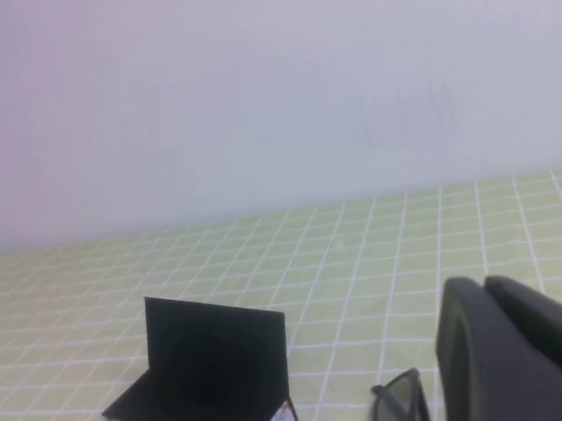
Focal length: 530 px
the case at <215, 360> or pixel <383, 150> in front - the case at <215, 360>
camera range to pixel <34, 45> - 33.3 inches
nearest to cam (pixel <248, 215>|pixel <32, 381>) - pixel <32, 381>
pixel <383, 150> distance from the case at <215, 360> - 16.5 inches
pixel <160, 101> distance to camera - 32.5 inches
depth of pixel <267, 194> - 33.4 inches
